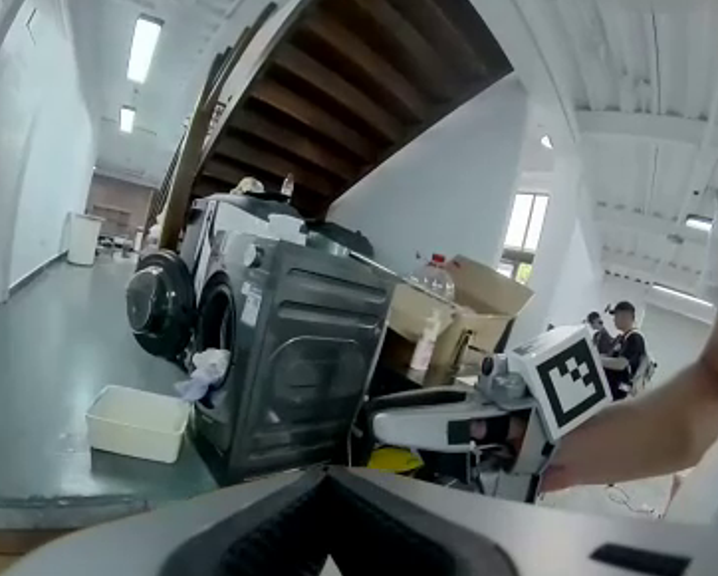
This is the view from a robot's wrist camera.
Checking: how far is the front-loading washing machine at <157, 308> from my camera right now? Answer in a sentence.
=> By my estimate, the front-loading washing machine at <157, 308> is 106.2 cm from the camera.
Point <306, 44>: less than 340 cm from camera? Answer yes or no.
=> yes
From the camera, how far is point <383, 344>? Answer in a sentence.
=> The scene depth at point <383, 344> is 121.3 cm.
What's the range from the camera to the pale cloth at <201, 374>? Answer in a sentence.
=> The pale cloth at <201, 374> is at a depth of 93.1 cm.
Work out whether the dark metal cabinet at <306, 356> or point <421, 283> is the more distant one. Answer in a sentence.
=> Of the dark metal cabinet at <306, 356> and point <421, 283>, the one sitting further away is point <421, 283>.
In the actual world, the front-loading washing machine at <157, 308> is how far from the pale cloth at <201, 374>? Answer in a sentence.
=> The distance of the front-loading washing machine at <157, 308> from the pale cloth at <201, 374> is about 37.7 cm.
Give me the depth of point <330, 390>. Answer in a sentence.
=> The estimated depth of point <330, 390> from the camera is 101.0 cm.
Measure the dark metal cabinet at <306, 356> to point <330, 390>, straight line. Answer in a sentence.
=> Between the dark metal cabinet at <306, 356> and point <330, 390>, the distance is 19.6 cm.
